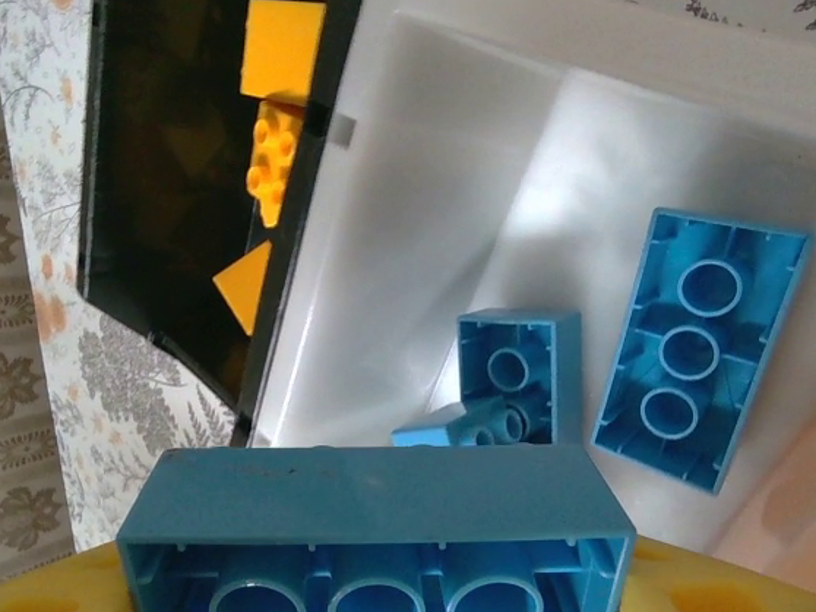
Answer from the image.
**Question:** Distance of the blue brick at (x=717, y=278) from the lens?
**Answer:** The camera is 5.2 inches from the blue brick at (x=717, y=278).

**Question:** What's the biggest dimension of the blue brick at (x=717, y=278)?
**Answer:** About 2.4 inches.

